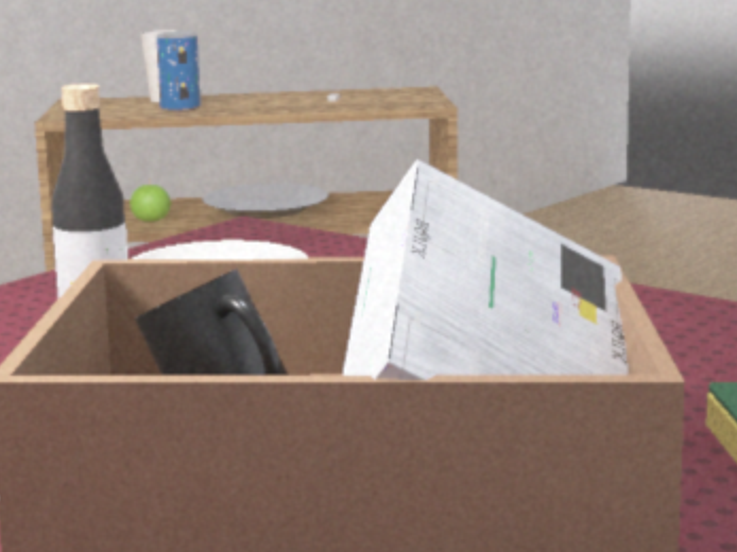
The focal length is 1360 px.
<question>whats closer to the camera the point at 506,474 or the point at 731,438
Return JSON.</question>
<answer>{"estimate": "point at 506,474"}</answer>
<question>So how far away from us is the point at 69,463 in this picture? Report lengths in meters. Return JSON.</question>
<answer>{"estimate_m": 0.760}</answer>
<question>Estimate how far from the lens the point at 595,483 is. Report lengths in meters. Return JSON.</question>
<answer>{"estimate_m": 0.752}</answer>
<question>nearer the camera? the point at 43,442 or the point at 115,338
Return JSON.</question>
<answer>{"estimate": "point at 43,442"}</answer>
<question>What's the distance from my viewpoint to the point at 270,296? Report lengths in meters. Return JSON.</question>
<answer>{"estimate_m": 0.990}</answer>
